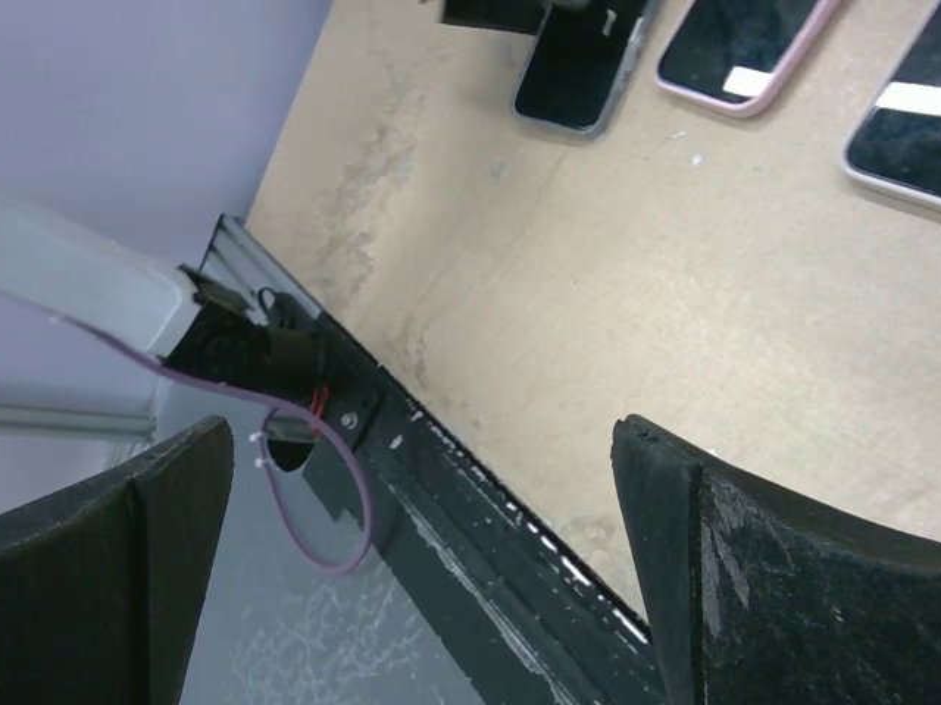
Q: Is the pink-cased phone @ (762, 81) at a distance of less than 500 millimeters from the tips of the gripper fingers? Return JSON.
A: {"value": true}
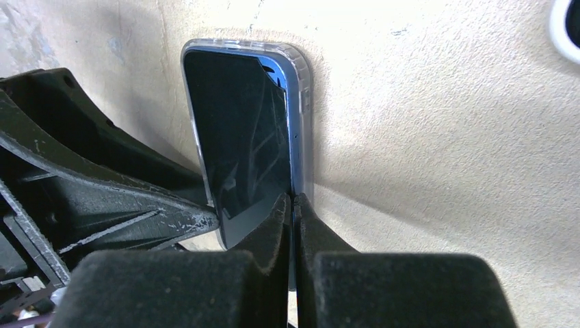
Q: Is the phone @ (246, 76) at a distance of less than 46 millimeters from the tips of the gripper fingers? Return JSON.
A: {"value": false}
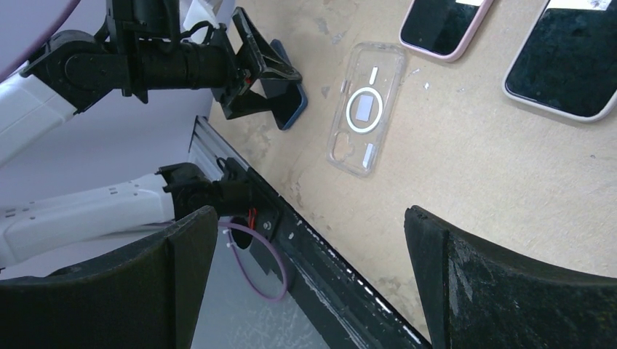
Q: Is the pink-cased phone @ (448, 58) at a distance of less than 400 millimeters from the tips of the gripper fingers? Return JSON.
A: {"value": true}
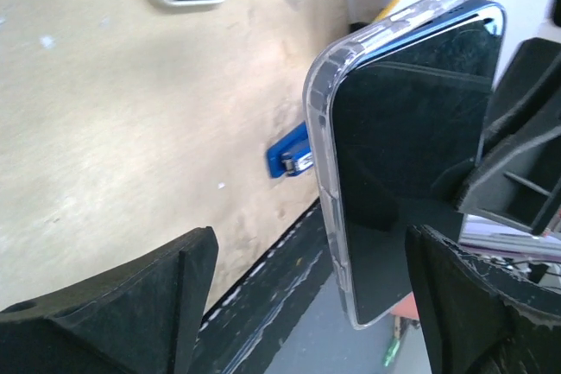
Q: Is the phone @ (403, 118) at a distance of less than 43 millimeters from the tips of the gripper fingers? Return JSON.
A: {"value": false}
